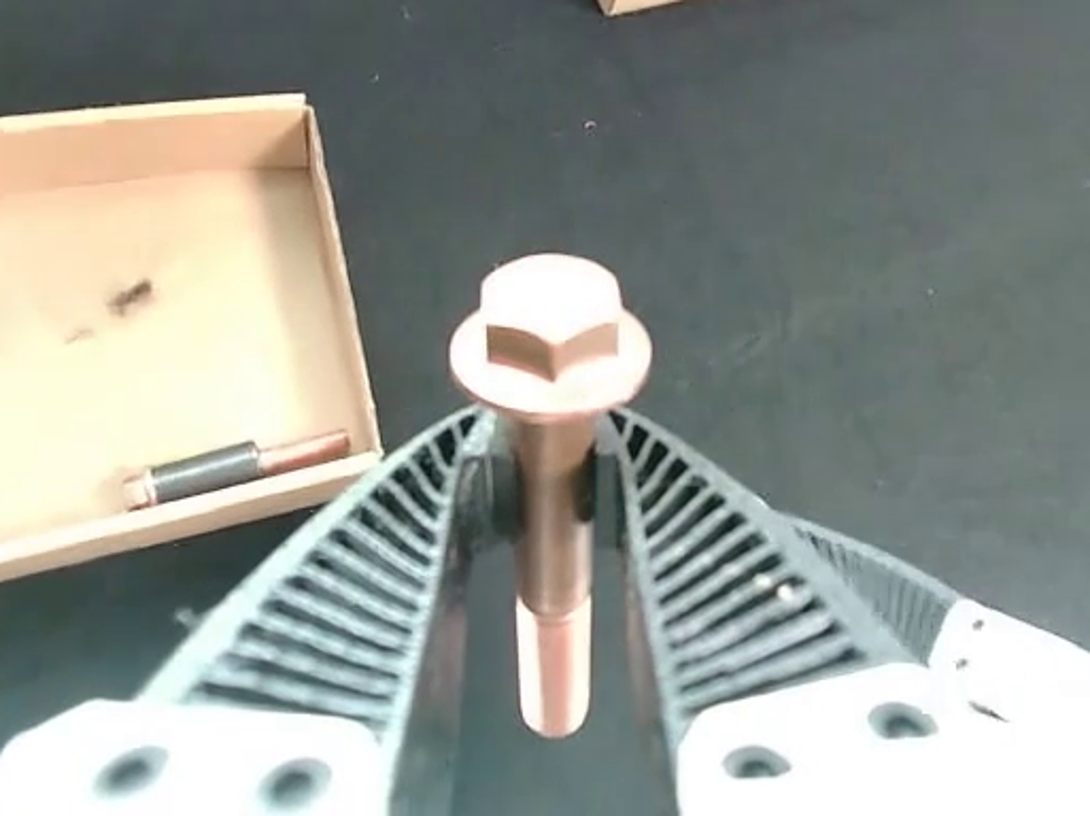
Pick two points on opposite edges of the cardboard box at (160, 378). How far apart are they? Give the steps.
Real size ≈ 15.9 cm
Edges: (132, 107), (177, 536)
Size in pixels = √((177 − 132)² + (536 − 107)²) = 431 px
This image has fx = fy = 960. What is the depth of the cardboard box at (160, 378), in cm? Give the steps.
Depth = focal length × real size ÷ size in pixels = 960 × 15.9 ÷ 431 = 35.4 cm
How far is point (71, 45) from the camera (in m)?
0.417
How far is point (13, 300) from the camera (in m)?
0.364
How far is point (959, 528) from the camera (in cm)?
42.2
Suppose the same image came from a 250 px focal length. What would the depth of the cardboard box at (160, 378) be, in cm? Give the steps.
Depth = focal length × real size ÷ size in pixels = 250 × 15.9 ÷ 431 = 9.2 cm
